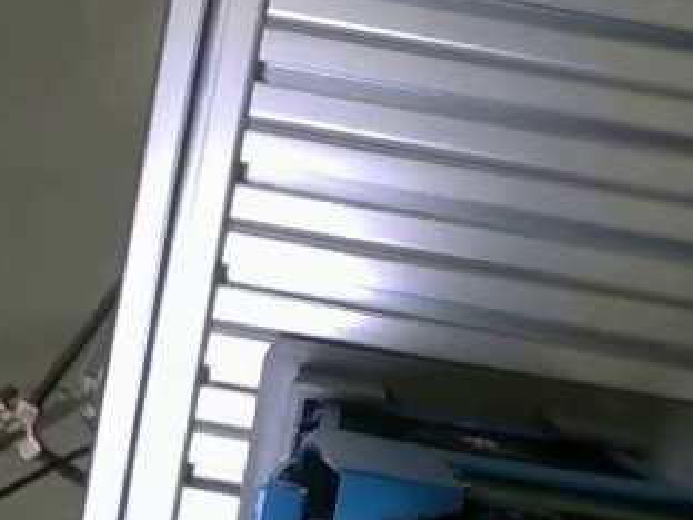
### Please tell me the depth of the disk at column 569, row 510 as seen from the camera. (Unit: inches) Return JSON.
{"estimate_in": 7.6}

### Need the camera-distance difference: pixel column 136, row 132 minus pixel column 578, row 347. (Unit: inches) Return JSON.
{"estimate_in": 34.4}

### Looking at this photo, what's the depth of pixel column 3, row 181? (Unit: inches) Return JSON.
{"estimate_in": 48.8}

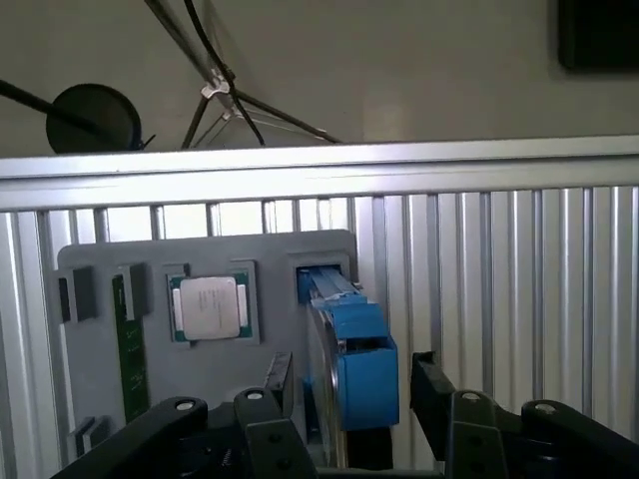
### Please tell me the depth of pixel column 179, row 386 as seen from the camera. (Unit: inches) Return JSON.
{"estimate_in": 11.0}

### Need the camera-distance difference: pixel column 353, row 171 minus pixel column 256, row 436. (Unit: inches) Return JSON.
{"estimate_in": 8.2}

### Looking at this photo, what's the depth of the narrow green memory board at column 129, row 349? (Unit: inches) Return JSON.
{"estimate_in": 10.4}

